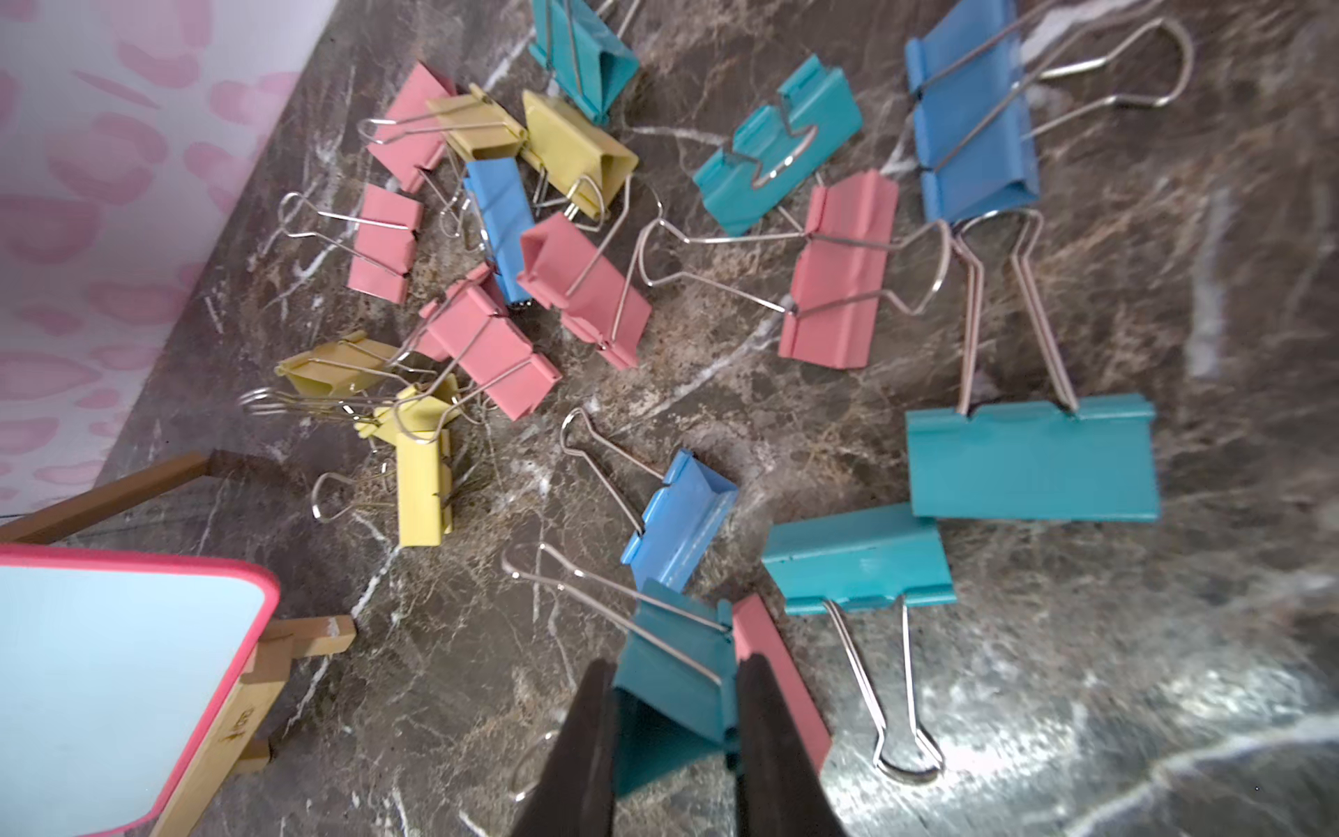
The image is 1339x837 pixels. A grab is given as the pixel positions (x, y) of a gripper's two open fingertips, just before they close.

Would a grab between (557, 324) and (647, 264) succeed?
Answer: Yes

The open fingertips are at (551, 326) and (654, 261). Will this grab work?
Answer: Yes

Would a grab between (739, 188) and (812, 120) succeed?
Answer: No

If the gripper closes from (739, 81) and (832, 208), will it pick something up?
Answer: No

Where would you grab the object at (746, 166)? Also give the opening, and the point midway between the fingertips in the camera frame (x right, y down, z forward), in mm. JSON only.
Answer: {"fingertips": [[683, 246], [886, 43]], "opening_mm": 82, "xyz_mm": [37, -83, 158]}

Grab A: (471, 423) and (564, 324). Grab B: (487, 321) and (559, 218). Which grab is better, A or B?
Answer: A

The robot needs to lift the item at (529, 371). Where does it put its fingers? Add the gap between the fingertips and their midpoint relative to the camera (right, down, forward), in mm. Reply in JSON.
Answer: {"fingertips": [[471, 402], [541, 313]], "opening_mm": 56, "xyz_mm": [-72, -25, 212]}

